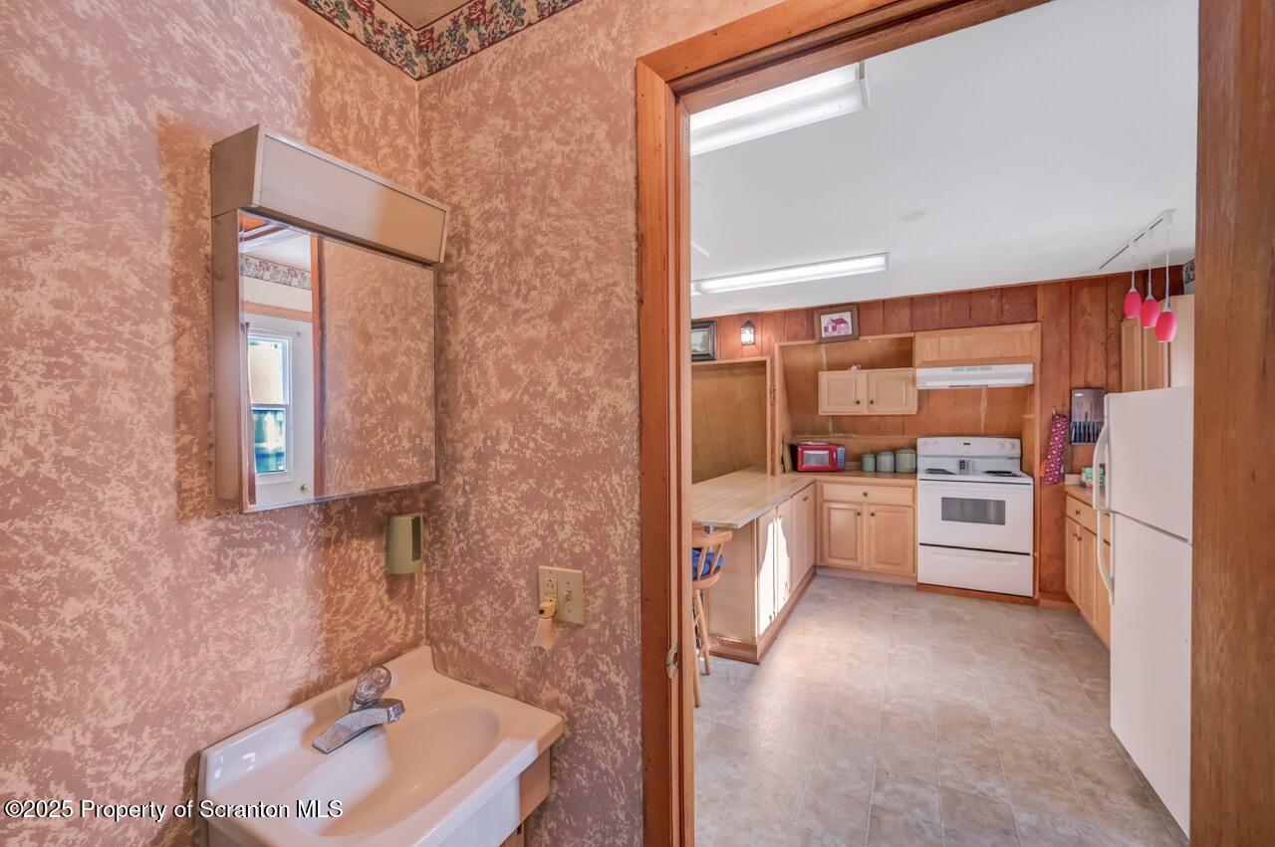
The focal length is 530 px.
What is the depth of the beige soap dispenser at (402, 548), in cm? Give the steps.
Endpoints: (404, 513), (403, 575)
Real size ≈ 14.8 cm
Apparent size = √((404 - 403)² + (575 - 513)²) = 62 px
Depth = focal length · real size / apparent size = 530 · 14.8 / 62 = 126.5 cm
